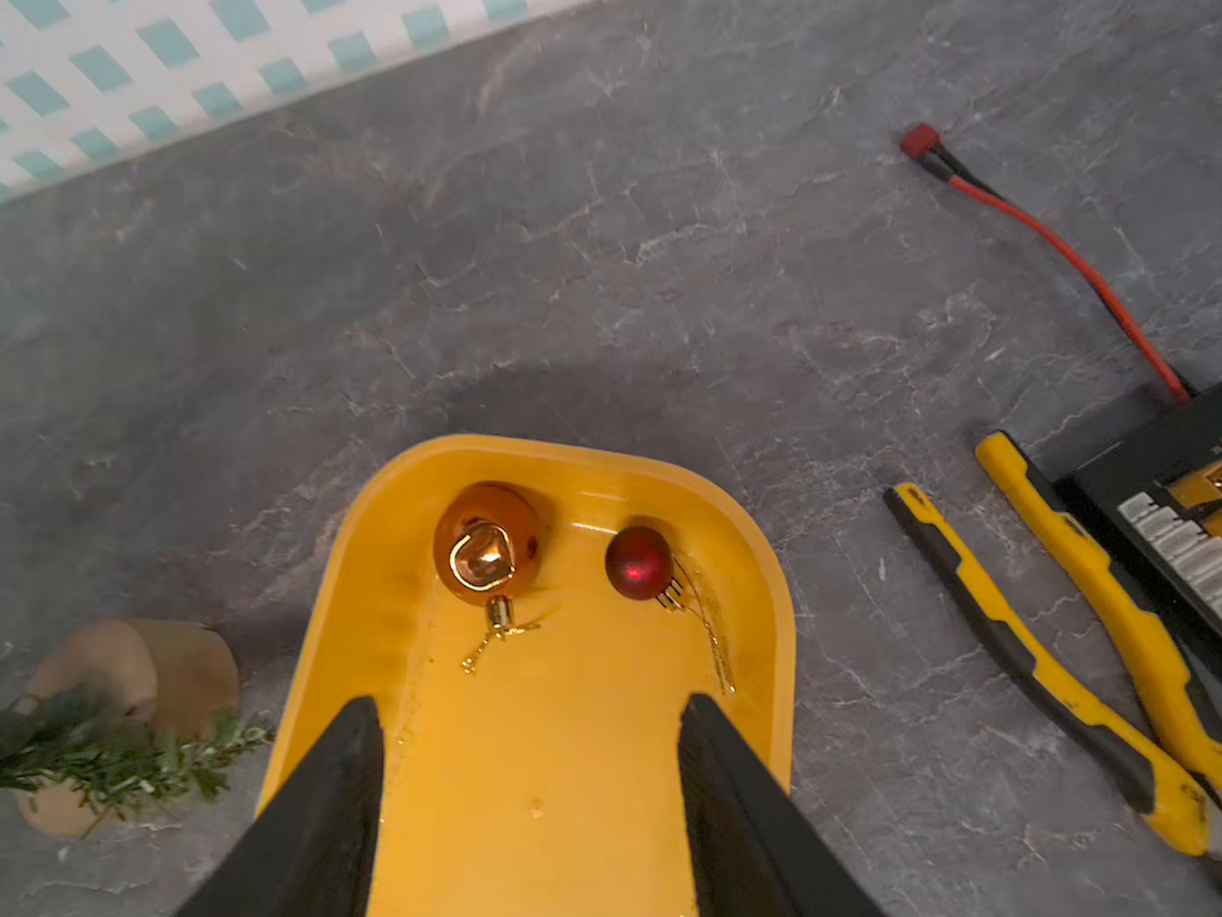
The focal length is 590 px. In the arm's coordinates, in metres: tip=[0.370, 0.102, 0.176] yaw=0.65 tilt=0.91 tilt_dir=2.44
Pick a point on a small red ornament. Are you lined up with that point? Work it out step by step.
Small red ornament: at (638, 553)
Going straight down, the gripper lands at: (642, 715)
Error right in the image ~ 0.005 m
Error up in the image ~ 0.054 m
Image right, in the arm's axes = (cos(yaw), sin(yaw)) = (cos(0.65), sin(0.65)) = (0.796, 0.605)
Image up, in the arm's axes = (-sin(yaw), cos(yaw)) = (-0.605, 0.796)
Move = error right * image right + error up * image up = 0.005 * (0.796, 0.605) + 0.054 * (-0.605, 0.796) = (-0.029, 0.046) m
Target = tip + move = (0.370, 0.102) + (-0.029, 0.046) = (0.341, 0.148) m
Length of the move = sqrt((-0.029)**2 + 0.046**2) = 0.054 m
Lined up (within 0.02 m)? 0.054 >= 0.02, so no
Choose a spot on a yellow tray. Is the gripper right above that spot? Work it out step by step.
Yellow tray: at (533, 834)
Going straight down, the gripper lands at: (642, 715)
Error right in the image ~ -0.045 m
Error up in the image ~ -0.040 m
Image right, in the arm's axes = (cos(yaw), sin(yaw)) = (cos(0.65), sin(0.65)) = (0.796, 0.605)
Image up, in the arm's axes = (-sin(yaw), cos(yaw)) = (-0.605, 0.796)
Move = error right * image right + error up * image up = -0.045 * (0.796, 0.605) + (-0.040) * (-0.605, 0.796) = (-0.012, -0.059) m
Target = tip + move = (0.370, 0.102) + (-0.012, -0.059) = (0.358, 0.043) m
Length of the move = sqrt((-0.012)**2 + (-0.059)**2) = 0.060 m
Lined up (within 0.02 m)? 0.060 >= 0.02, so no
